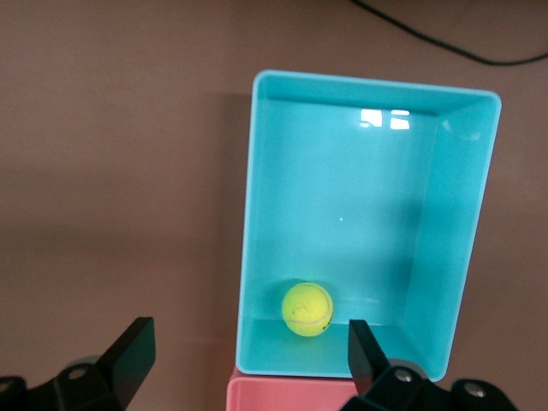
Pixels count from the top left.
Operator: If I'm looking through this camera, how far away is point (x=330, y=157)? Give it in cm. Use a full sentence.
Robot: Point (x=330, y=157) is at a depth of 41.5cm.
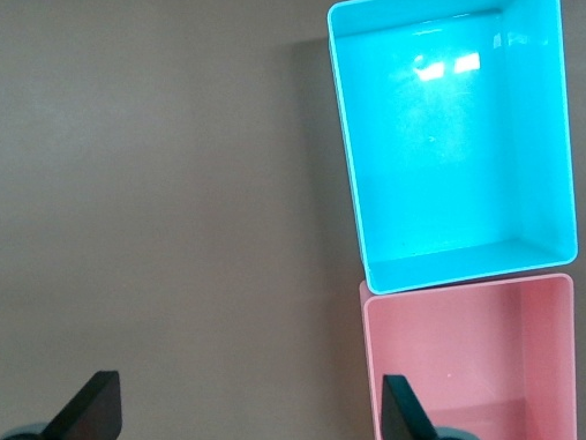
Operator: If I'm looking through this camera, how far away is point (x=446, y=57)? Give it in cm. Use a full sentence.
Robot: Point (x=446, y=57) is at a depth of 58.1cm.
